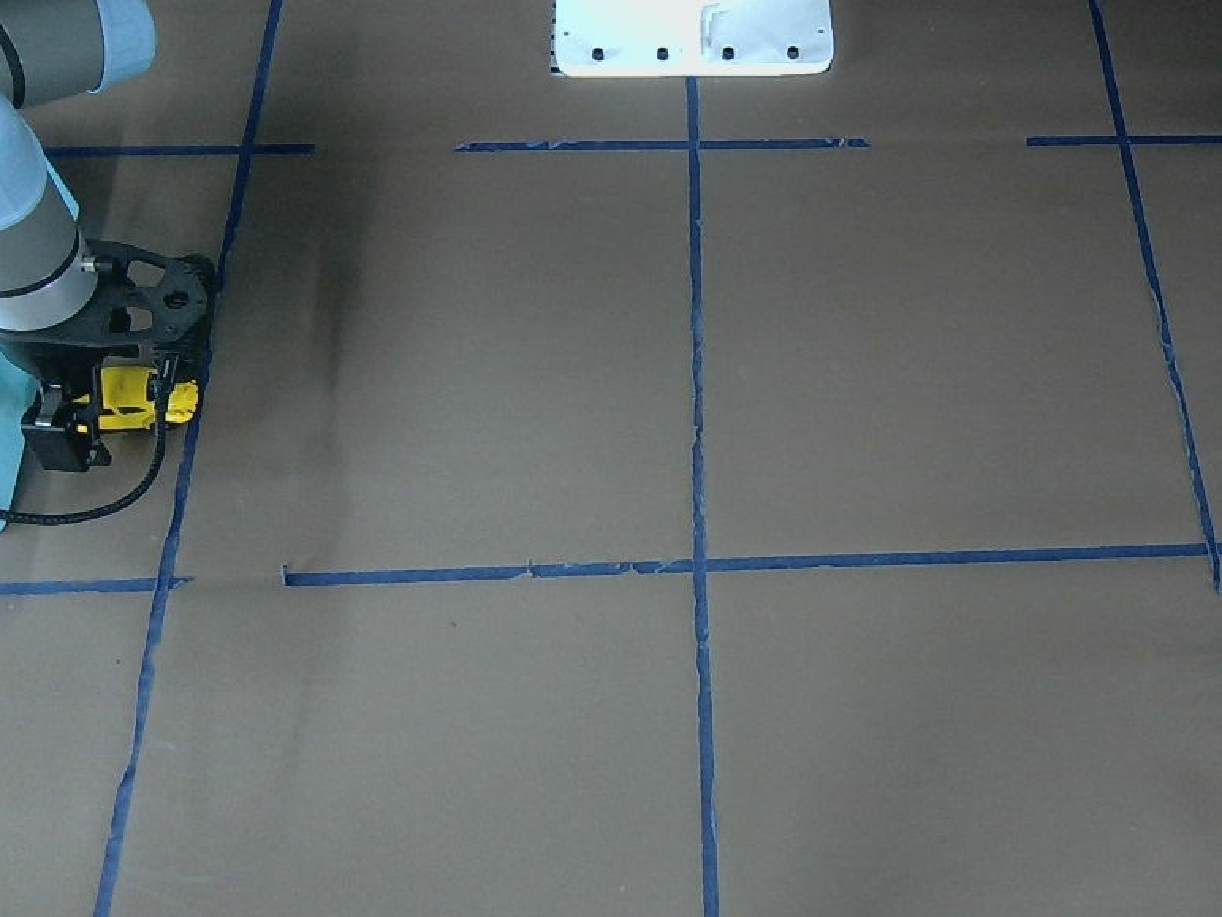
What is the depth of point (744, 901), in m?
0.739
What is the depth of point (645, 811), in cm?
75.9
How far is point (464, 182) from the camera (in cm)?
96.7
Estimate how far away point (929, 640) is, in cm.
81.7
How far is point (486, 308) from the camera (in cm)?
91.7
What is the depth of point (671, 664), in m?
0.804
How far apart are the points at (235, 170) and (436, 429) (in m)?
0.321
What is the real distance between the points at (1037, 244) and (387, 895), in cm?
72.4
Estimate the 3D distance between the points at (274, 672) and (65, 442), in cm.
20.9
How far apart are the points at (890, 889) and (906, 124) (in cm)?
65.7
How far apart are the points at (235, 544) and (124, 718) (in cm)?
13.9
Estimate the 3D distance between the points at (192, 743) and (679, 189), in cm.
57.9
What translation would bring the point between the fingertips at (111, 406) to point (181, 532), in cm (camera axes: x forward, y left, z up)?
-0.7, -5.7, -9.6
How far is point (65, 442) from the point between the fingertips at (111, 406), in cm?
11.2
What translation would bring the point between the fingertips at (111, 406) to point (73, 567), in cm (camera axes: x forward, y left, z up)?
-2.1, 1.6, -12.0
